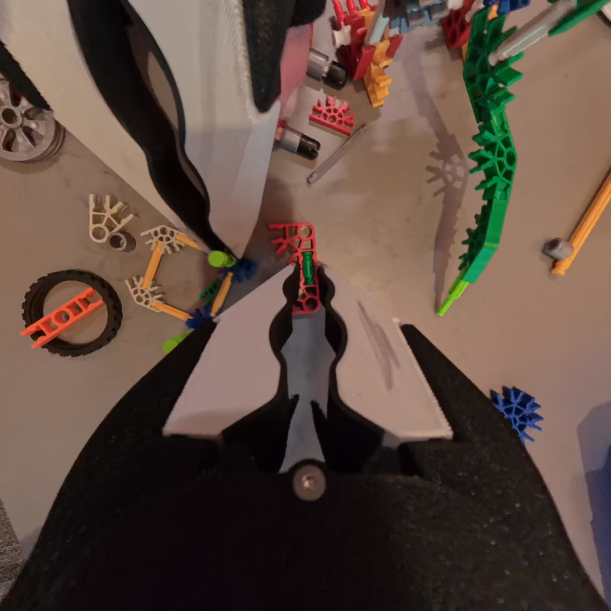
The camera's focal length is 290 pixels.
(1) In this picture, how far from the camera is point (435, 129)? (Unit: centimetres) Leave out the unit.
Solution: 14.9
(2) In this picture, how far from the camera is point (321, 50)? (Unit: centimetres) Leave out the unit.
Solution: 14.3
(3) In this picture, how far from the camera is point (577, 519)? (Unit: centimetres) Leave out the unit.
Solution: 18.2
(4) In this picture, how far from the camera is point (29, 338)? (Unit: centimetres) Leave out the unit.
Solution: 15.7
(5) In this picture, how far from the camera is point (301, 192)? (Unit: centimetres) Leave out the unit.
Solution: 15.2
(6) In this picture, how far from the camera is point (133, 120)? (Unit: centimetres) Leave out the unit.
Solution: 8.0
